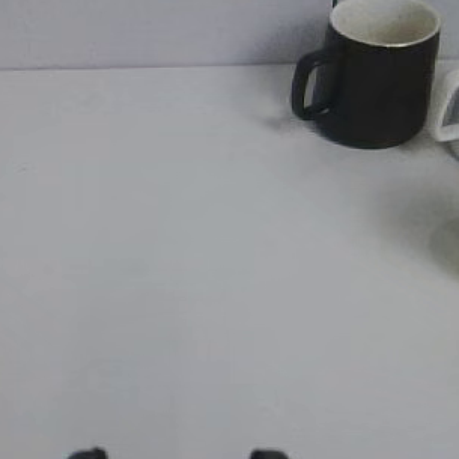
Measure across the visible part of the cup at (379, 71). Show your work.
Actual size ≈ 10.0 cm
Opposite edges: (301, 59), (431, 79)
Size in the image = √((431 − 301)² + (79 − 59)²) = 132 px
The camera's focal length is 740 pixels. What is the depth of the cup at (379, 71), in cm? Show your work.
Depth = focal length × actual size / size in the image = 740 × 10.0 / 132 = 56.1 cm
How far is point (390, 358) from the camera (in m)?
0.43
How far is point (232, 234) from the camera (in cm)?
51.7
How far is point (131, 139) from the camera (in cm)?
60.0
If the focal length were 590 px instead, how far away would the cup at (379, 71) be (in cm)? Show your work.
Depth = focal length × actual size / size in the image = 590 × 10.0 / 132 = 44.7 cm
